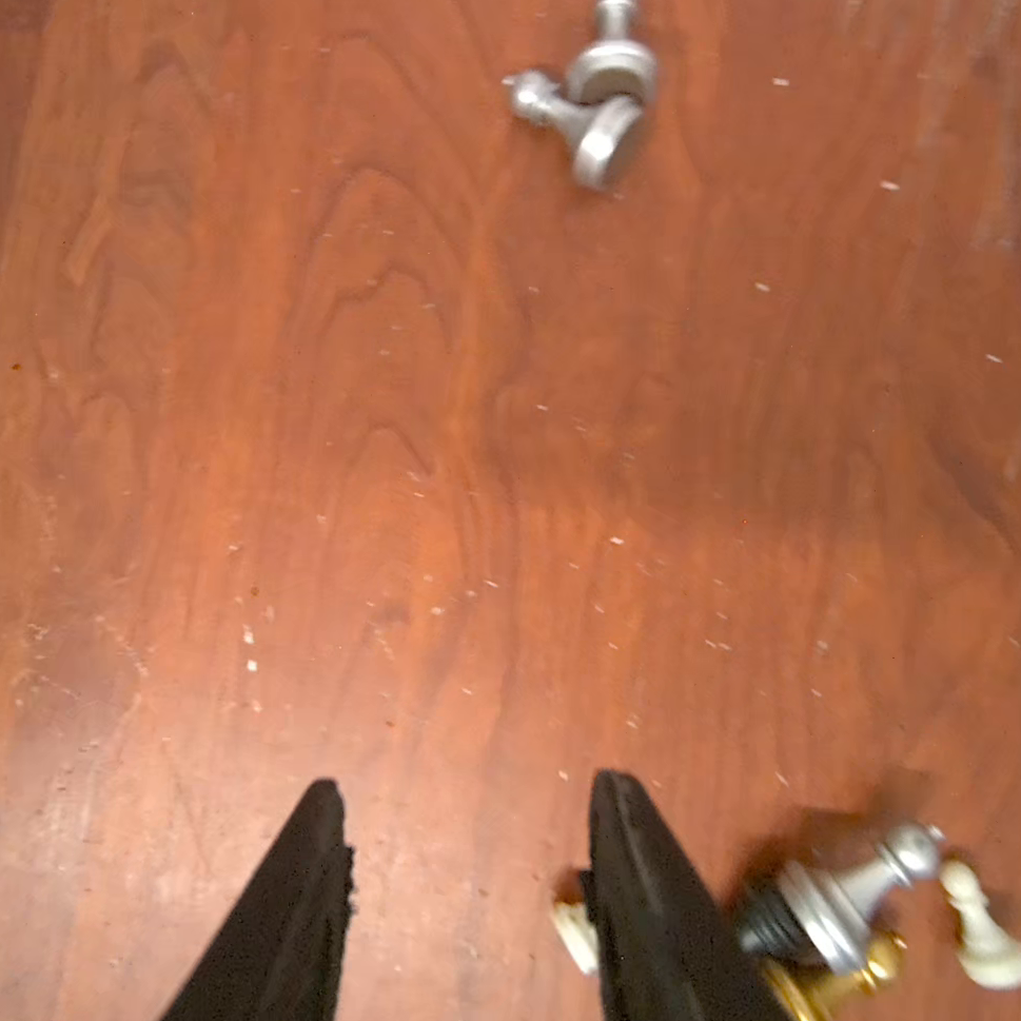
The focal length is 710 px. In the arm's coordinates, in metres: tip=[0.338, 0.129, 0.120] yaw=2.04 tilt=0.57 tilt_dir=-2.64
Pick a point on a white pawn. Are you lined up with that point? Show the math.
White pawn: pixel (993, 954)
Where the gripper would land: (489, 652)
Error right in the picture ≈ 0.132 m
Error up in the picture ≈ -0.066 m
Picture right, in the arm's axes = (cos(yaw), sin(yaw)) = (cos(2.04), sin(2.04)) = (-0.452, 0.892)
Picture up, in the arm's axes = (-sin(yaw), cos(yaw)) = (-0.892, -0.452)
Move = error right * picture right + error up * picture up = 0.132 * (-0.452, 0.892) + (-0.066) * (-0.892, -0.452) = (-0.001, 0.148) m
New position = tip + move = (0.338, 0.129) + (-0.001, 0.148) = (0.337, 0.277) m
Length of the move = sqrt((-0.001)^2 + 0.148^2) = 0.148 m
Lined up (within 0.02 m)? 0.148 >= 0.02, so no
